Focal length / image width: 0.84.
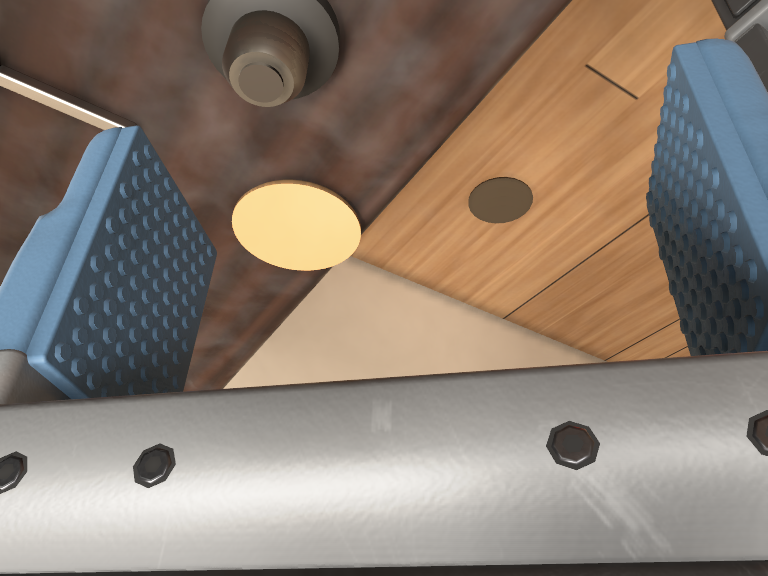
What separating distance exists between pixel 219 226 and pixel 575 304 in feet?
4.576

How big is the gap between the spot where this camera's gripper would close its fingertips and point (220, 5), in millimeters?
243

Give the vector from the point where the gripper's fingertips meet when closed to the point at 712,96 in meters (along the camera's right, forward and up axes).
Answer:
(0.045, -0.032, 0.004)

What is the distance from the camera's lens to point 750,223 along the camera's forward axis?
8.2 centimetres

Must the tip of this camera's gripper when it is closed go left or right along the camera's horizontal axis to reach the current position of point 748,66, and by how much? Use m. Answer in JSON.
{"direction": "right", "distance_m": 0.051}

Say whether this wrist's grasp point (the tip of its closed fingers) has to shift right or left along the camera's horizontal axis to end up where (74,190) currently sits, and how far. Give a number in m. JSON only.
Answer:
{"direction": "left", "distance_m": 0.058}

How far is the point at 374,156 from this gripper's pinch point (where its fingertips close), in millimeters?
293

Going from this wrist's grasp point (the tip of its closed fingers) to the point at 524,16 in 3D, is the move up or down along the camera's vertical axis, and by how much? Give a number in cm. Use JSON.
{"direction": "up", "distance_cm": 11.6}

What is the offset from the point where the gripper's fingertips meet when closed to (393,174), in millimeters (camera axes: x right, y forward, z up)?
(2, 298, 50)

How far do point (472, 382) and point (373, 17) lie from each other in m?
0.312

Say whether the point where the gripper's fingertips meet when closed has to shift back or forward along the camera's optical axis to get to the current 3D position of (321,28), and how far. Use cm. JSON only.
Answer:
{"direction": "forward", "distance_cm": 20.3}

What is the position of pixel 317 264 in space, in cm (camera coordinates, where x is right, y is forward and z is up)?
(-5.1, 49.6, 1.8)

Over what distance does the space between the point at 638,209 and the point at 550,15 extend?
3.902 feet

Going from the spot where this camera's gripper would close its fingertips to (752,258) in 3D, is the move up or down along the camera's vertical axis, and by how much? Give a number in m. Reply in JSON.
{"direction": "down", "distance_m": 0.021}

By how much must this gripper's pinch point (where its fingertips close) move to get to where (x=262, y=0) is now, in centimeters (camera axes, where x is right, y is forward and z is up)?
(-6.4, 19.1, 11.7)

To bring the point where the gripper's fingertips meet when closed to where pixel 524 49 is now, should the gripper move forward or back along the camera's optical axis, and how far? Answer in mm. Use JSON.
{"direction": "forward", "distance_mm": 227}

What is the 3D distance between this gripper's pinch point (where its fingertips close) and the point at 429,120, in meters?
0.274

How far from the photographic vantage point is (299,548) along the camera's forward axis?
0.061 m

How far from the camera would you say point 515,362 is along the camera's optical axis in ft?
5.634

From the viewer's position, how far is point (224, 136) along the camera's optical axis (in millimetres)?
407
